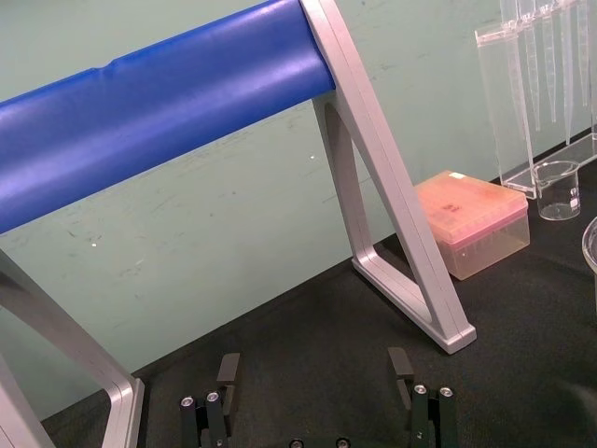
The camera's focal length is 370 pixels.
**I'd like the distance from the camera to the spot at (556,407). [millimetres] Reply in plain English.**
The depth of the spot at (556,407) is 203 millimeters.

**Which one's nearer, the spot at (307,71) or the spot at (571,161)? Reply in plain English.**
Comparing the spot at (307,71) with the spot at (571,161), the nearer to the camera is the spot at (307,71).

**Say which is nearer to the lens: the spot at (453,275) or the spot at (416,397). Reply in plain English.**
Out of the spot at (453,275) and the spot at (416,397), closest to the camera is the spot at (416,397).

